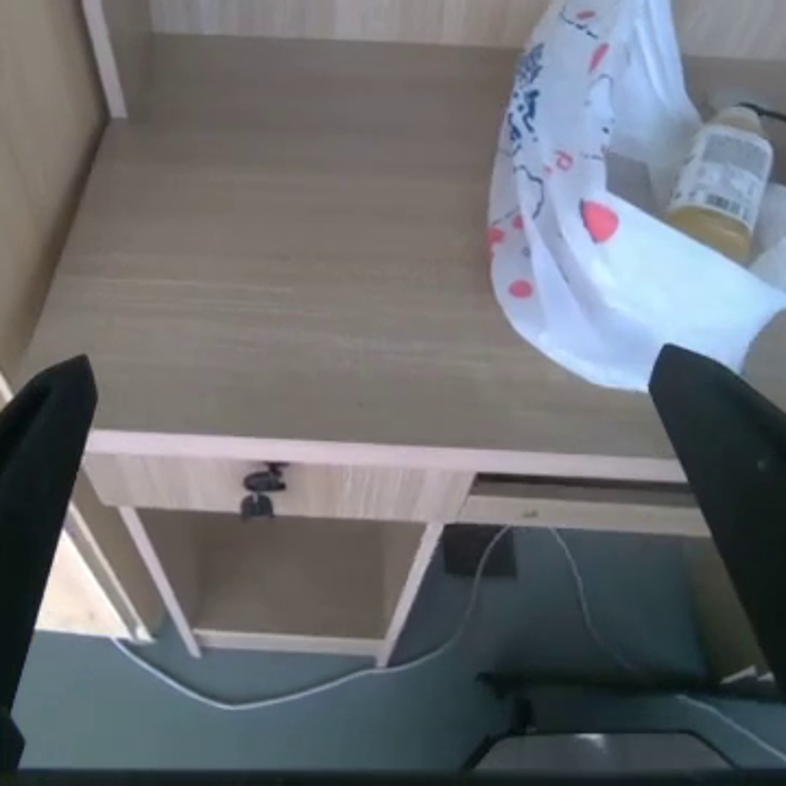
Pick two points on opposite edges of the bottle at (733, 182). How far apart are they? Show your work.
Actual size ≈ 5.8 cm
Endpoints: (684, 165), (762, 192)
Apparent size = √((762 - 684)² + (192 - 165)²) = 83 px
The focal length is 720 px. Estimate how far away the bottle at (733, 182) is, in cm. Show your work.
Depth = focal length × actual size / apparent size = 720 × 5.8 / 83 = 50.3 cm
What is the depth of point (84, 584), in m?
0.85
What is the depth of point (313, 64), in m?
0.71
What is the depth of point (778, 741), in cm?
105.0
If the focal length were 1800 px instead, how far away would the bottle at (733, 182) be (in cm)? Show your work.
Depth = focal length × actual size / apparent size = 1800 × 5.8 / 83 = 125.8 cm
